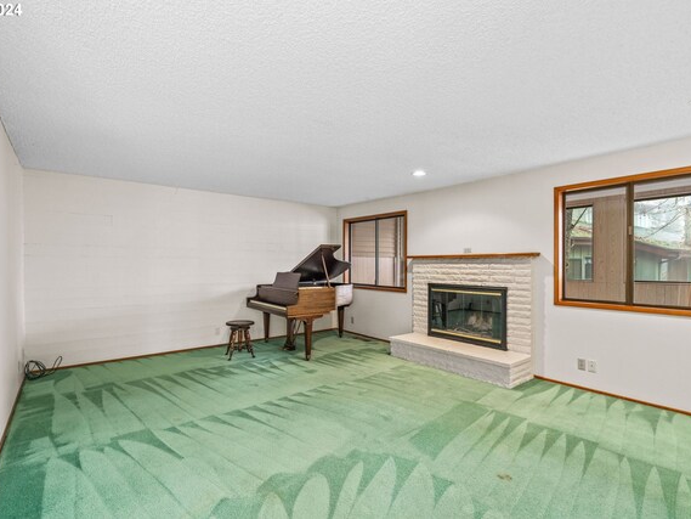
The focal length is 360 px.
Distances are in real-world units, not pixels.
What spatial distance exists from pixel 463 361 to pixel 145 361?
14.0 ft

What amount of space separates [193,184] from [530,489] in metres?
5.29

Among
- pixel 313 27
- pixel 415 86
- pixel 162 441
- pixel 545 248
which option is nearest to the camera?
pixel 313 27

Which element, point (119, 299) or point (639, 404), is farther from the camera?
point (119, 299)

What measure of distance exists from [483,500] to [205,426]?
2225mm

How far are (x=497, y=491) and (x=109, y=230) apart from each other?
214 inches

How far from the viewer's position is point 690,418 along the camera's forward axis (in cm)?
315

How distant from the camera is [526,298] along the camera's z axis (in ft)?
14.3

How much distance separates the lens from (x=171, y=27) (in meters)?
1.77

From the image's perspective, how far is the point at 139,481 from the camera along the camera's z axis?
7.62 feet

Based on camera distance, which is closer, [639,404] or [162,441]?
[162,441]

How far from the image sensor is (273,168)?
14.7ft

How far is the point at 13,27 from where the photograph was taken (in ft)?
5.91

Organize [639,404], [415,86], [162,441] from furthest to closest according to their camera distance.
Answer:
1. [639,404]
2. [162,441]
3. [415,86]

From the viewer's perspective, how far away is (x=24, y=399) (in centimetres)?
372

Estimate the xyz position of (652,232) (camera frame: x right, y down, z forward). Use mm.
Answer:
(4922, -426, 5685)

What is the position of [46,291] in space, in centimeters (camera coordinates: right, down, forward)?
(-376, 40, 471)

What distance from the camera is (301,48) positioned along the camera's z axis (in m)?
1.92

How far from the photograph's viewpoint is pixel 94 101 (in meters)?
2.65

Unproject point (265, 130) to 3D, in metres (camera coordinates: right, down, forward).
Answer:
(-0.70, -1.12, 3.20)

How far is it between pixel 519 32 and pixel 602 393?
12.2 feet

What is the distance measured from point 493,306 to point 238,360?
357 cm
